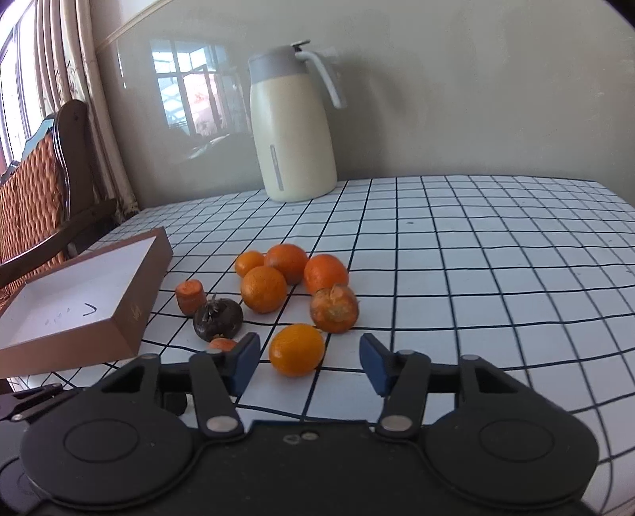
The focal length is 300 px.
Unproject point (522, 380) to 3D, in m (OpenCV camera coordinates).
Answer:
(0.132, 0.069, 0.142)

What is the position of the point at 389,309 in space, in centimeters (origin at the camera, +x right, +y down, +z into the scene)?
(6.1, 3.1, 23.0)

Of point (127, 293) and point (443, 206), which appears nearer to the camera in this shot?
point (127, 293)

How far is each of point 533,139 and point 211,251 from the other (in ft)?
2.045

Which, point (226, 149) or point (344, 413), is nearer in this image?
point (344, 413)

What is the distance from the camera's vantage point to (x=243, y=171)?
0.635 meters

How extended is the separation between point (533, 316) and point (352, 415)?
6.23 inches

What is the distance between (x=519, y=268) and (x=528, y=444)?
0.250 meters

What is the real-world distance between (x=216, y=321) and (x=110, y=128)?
0.775m

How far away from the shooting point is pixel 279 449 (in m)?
0.050

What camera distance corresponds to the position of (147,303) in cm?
28.6

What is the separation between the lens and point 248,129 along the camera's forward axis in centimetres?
58.0

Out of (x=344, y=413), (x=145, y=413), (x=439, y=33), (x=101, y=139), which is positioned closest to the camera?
(x=145, y=413)

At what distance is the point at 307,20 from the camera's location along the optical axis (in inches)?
16.65

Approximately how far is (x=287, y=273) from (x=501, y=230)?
0.830ft

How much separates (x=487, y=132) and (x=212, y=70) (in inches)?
23.19

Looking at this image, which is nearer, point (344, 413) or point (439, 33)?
point (344, 413)

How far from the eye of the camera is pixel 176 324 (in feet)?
0.861

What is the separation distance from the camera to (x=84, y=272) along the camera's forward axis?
0.372m

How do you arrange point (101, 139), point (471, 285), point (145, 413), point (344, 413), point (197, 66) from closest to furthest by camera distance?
point (145, 413)
point (344, 413)
point (471, 285)
point (197, 66)
point (101, 139)

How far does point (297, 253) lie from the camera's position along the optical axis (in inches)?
10.51

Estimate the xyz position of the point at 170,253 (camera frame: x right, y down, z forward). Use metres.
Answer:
(-0.207, -0.025, 0.399)

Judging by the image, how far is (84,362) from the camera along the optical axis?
0.714 feet
